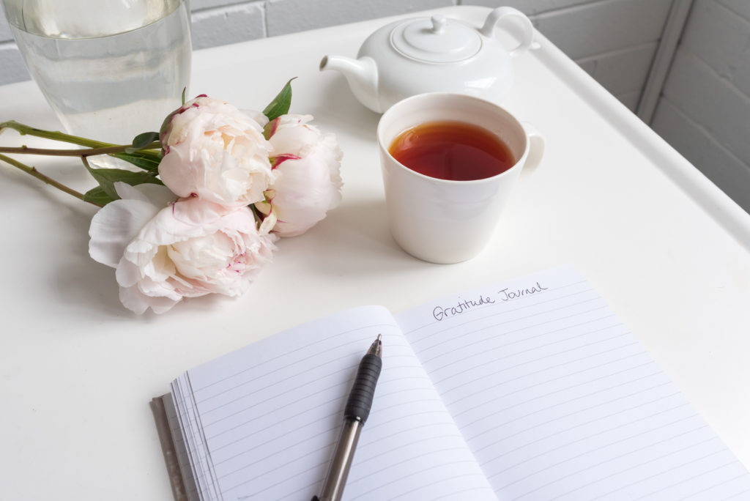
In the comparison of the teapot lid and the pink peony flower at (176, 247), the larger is the pink peony flower.
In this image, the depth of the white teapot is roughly 691 mm.
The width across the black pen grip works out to 13 mm.
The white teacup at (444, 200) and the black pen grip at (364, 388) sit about 129 mm from each other.
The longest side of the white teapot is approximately 155 mm.
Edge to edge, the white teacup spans 85 mm.
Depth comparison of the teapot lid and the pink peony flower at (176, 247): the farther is the teapot lid.
